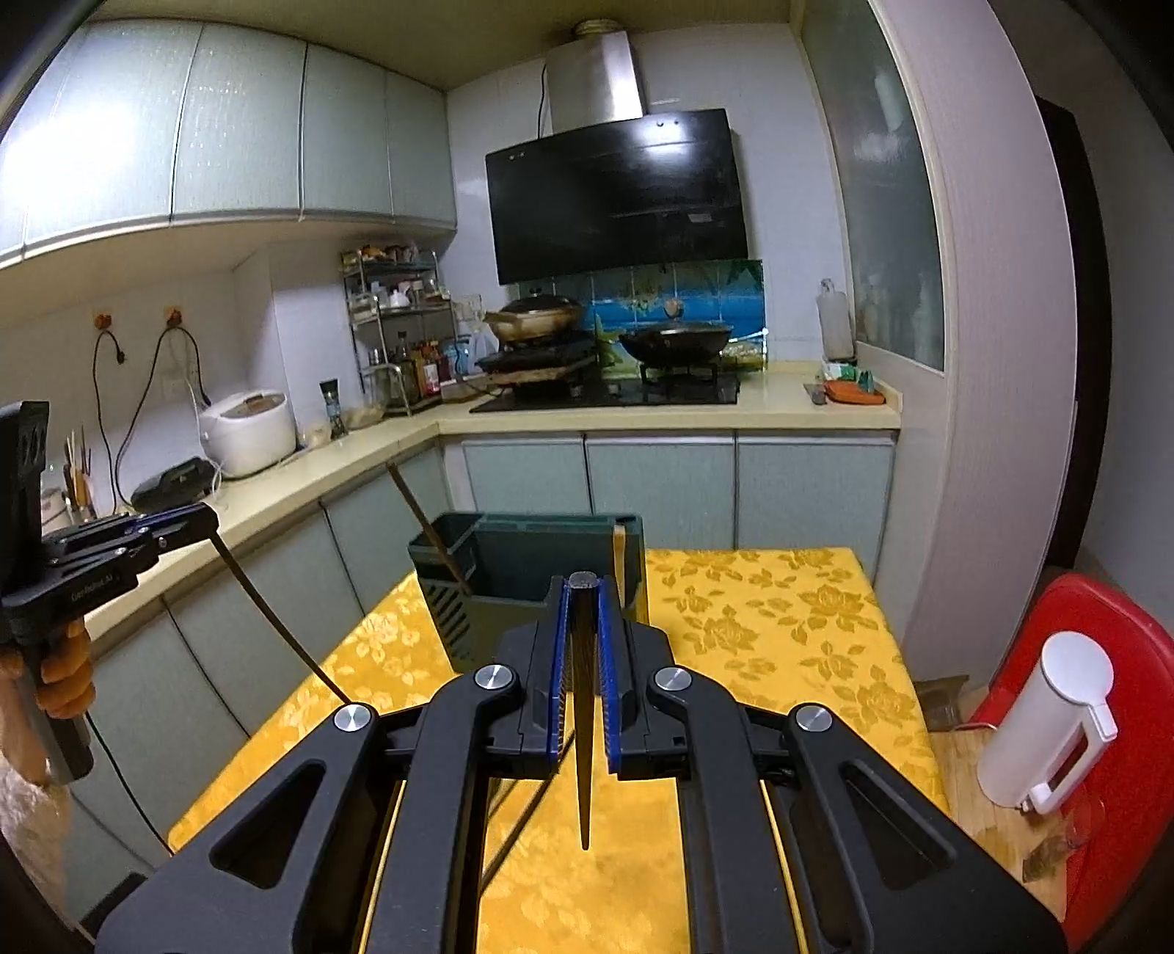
Question: What's your best estimate of how long the dark wok at (x=670, y=343) is (meters)?
Answer: 0.275 m

Question: depth from camera for the dark wok at (x=670, y=343)
I need it in meters.
Answer: 1.067 m

